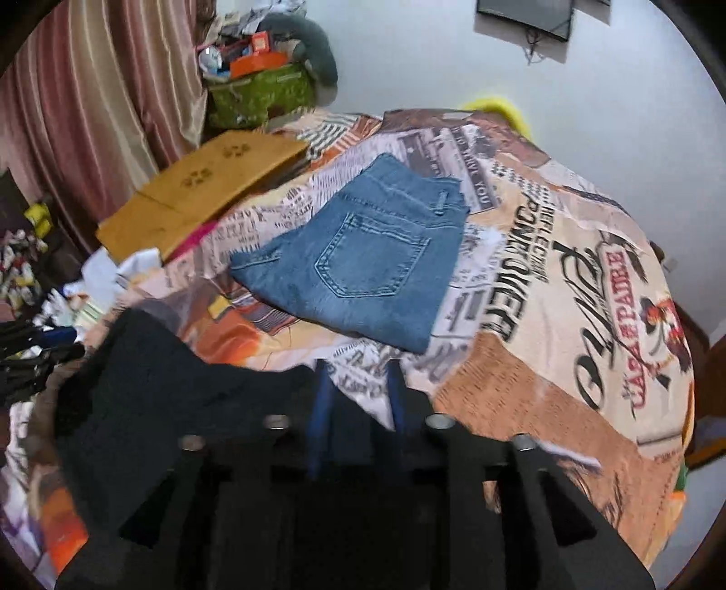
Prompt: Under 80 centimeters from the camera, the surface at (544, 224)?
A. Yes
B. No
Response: A

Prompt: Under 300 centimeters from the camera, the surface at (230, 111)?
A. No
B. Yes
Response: B

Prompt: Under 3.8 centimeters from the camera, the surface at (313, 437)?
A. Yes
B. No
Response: B

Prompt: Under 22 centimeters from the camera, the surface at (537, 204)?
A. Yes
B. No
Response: B

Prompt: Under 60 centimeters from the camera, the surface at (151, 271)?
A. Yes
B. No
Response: A

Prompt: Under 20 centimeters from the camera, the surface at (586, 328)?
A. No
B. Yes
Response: A

